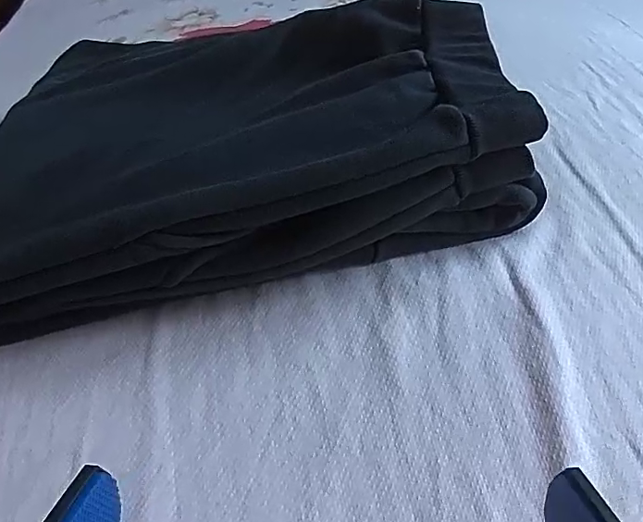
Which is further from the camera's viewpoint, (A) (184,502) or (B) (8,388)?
(B) (8,388)

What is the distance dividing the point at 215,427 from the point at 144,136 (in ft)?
0.494

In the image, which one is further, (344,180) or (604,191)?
(604,191)

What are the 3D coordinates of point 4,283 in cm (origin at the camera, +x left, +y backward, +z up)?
(13.2, -21.2, -0.6)

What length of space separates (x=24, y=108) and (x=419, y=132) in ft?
0.815

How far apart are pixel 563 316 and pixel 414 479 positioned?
0.098m

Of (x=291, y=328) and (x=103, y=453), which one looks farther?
(x=291, y=328)

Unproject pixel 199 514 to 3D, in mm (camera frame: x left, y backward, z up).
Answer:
(43, -180, -86)

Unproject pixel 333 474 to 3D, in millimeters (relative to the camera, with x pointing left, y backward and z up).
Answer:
(-4, -189, -74)

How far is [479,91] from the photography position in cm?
23.8

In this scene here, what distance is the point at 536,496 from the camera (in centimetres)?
17.5

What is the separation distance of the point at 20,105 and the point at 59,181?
0.117 meters

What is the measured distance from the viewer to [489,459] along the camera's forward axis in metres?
0.187

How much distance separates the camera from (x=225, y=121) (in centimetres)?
27.5

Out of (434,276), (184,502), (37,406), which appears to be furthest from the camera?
(434,276)

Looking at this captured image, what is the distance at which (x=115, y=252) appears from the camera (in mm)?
212

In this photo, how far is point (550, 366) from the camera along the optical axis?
21.0 cm

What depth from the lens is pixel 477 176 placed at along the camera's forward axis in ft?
0.755

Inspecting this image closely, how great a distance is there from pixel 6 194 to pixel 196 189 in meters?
0.112

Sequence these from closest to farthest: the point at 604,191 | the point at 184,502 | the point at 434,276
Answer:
1. the point at 184,502
2. the point at 434,276
3. the point at 604,191

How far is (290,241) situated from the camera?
0.740 ft

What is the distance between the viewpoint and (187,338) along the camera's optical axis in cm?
23.6

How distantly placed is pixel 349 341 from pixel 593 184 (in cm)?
17.1
